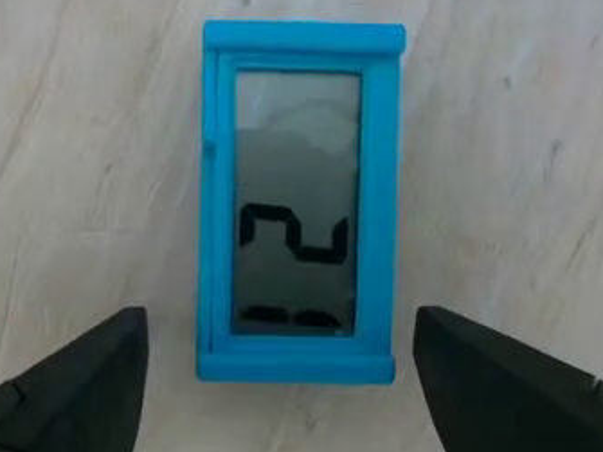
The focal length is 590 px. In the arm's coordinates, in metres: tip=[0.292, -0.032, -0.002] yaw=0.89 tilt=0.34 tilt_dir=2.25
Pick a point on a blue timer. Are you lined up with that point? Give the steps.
Blue timer: at (301, 200)
Where the gripper would land: (278, 325)
Offset right in the image ≈ 0.002 m
Offset up in the image ≈ 0.023 m
Image right, in the arm's axes = (cos(yaw), sin(yaw)) = (cos(0.89), sin(0.89)) = (0.629, 0.777)
Image up, in the arm's axes = (-sin(yaw), cos(yaw)) = (-0.777, 0.629)
Move = offset right × image right + offset up × image up = 0.002 × (0.629, 0.777) + 0.023 × (-0.777, 0.629) = (-0.017, 0.016) m
New position = tip + move = (0.292, -0.032) + (-0.017, 0.016) = (0.275, -0.016) m
Length of the move = √((-0.017)² + 0.016²) = 0.023 m
Lined up (within 0.02 m)? 0.023 ≥ 0.02, so no
